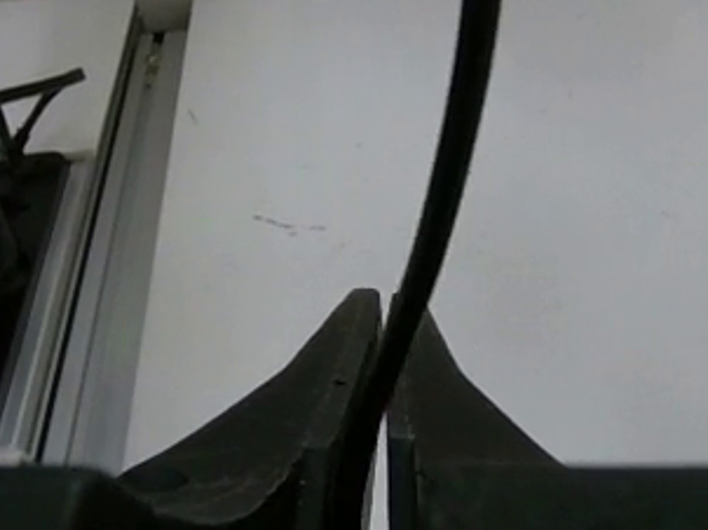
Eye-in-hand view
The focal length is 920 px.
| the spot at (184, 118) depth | 22.6 inches |
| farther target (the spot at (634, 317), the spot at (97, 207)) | the spot at (97, 207) |
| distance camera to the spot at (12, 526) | 1.3 inches |
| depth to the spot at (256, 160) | 21.2 inches |
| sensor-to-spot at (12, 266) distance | 18.5 inches |
